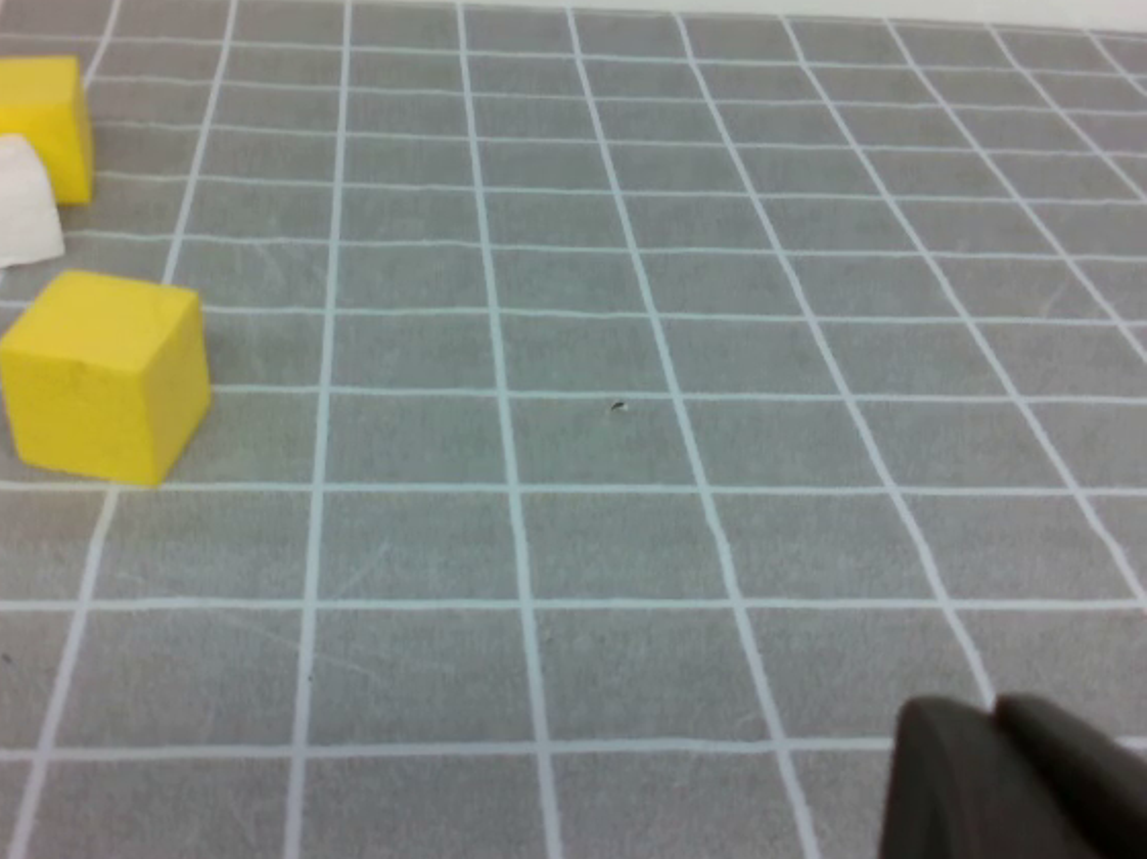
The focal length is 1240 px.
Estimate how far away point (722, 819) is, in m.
0.24
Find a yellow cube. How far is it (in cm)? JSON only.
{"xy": [105, 360], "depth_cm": 28.2}
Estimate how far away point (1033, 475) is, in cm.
32.9
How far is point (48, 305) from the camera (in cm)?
29.6
